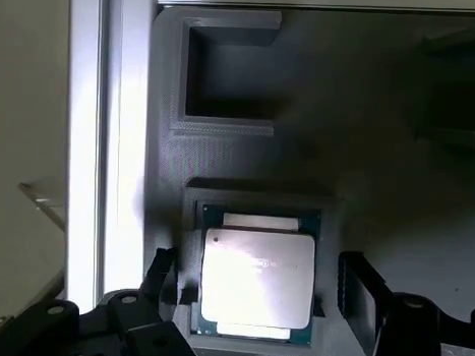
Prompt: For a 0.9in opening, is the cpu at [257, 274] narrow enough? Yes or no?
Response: no

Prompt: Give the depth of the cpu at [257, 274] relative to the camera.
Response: 147mm

